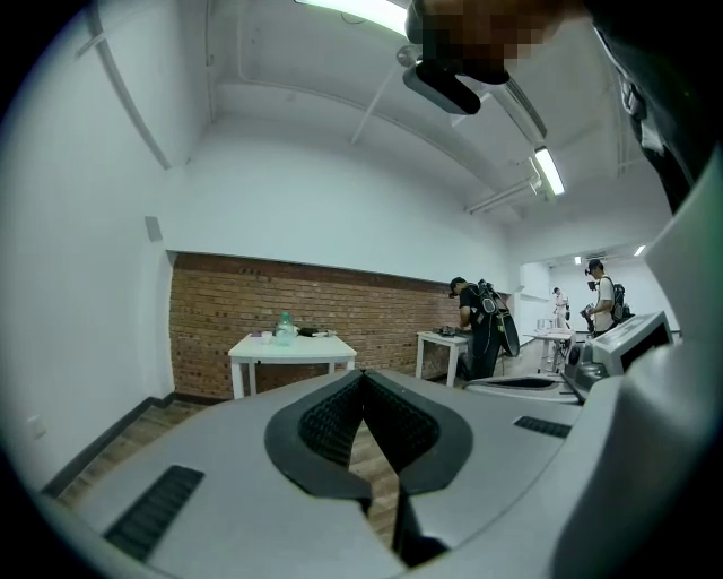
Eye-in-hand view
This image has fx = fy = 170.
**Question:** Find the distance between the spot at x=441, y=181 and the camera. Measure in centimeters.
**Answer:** 246.7 cm

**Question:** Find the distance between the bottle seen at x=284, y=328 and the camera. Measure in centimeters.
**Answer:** 114.1 cm

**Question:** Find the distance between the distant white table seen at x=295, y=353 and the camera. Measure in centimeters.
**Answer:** 101.9 cm

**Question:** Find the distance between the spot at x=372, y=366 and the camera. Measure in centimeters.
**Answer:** 182.7 cm

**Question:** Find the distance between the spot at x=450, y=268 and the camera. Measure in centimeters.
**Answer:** 230.1 cm

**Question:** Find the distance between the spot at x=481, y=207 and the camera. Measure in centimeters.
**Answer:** 260.9 cm

